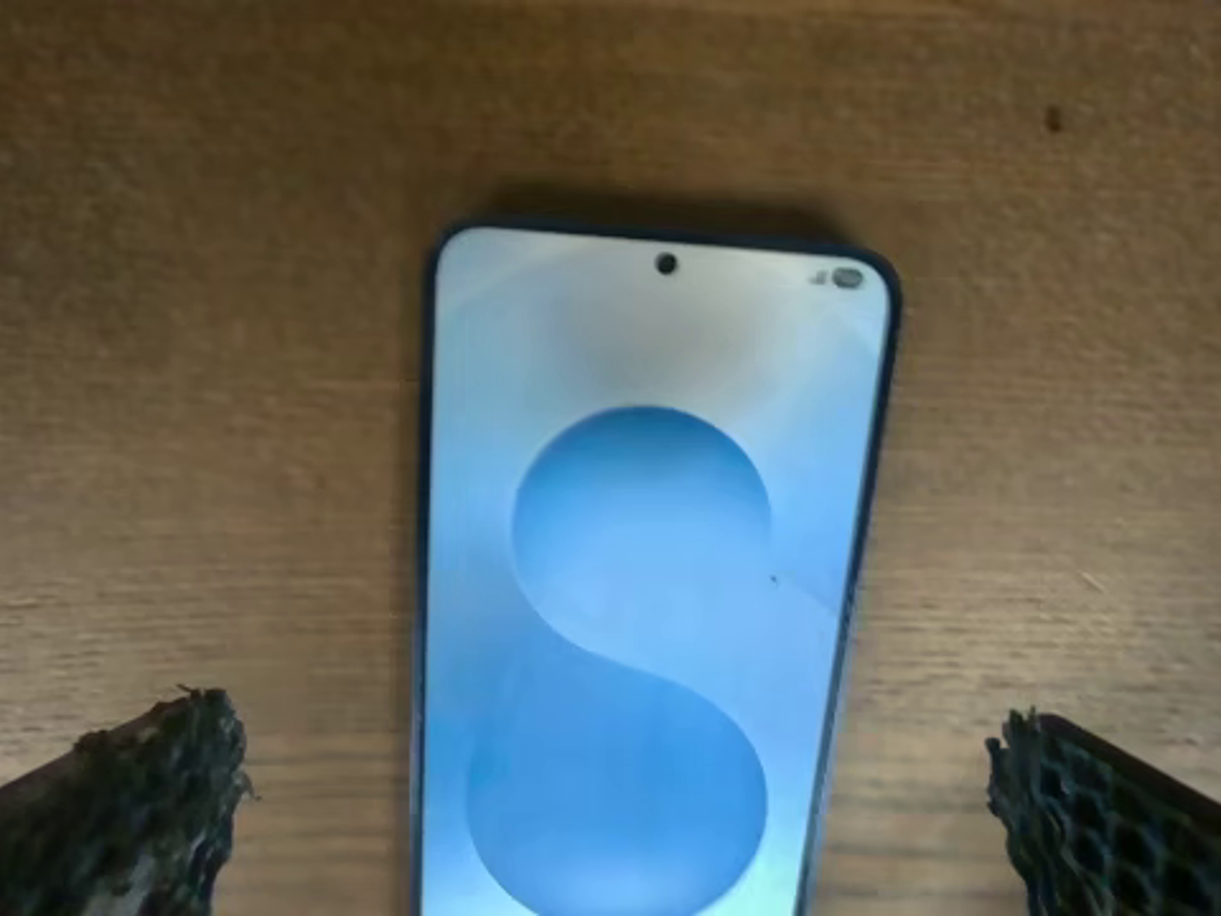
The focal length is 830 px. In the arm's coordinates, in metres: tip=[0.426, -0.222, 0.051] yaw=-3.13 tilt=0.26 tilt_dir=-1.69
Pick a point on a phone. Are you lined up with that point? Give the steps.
Phone: pixel (660, 367)
Spot straight below the gripper: (618, 600)
Gap right in the picture ~ 0.006 m
Gap up in the picture ~ 0.040 m
Picture right, in the arm's axes = (cos(yaw), sin(yaw)) = (cos(-3.13), sin(-3.13)) = (-1.000, -0.012)
Picture up, in the arm's axes = (-sin(yaw), cos(yaw)) = (0.012, -1.000)
Move = gap right * picture right + gap up * picture up = 0.006 * (-1.000, -0.012) + 0.040 * (0.012, -1.000) = (-0.006, -0.040) m
Target = tip + move = (0.426, -0.222) + (-0.006, -0.040) = (0.420, -0.262) m
Distance to move = sqrt((-0.006)**2 + (-0.040)**2) = 0.040 m
Lined up (within 0.02 m)? 0.040 >= 0.02, so no
